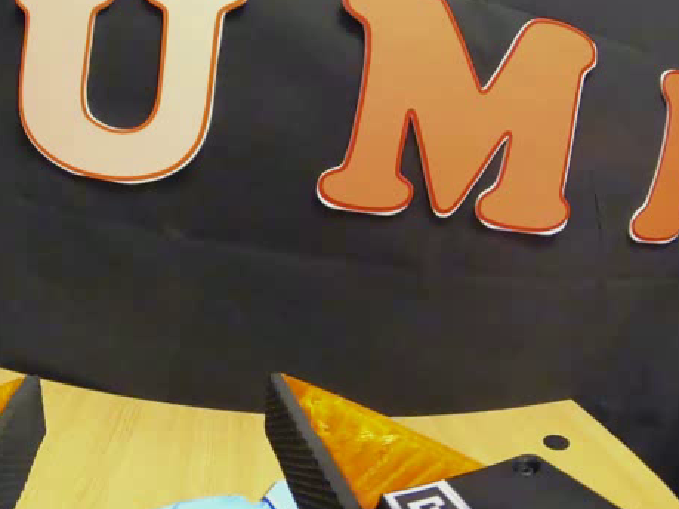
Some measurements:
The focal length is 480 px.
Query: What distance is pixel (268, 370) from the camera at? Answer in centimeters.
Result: 67.2 centimeters
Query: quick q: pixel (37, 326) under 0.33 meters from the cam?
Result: Nope
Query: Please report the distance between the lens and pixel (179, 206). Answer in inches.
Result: 22.2 inches
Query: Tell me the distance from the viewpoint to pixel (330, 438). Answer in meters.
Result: 0.120 meters
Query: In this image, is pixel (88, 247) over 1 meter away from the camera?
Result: Nope
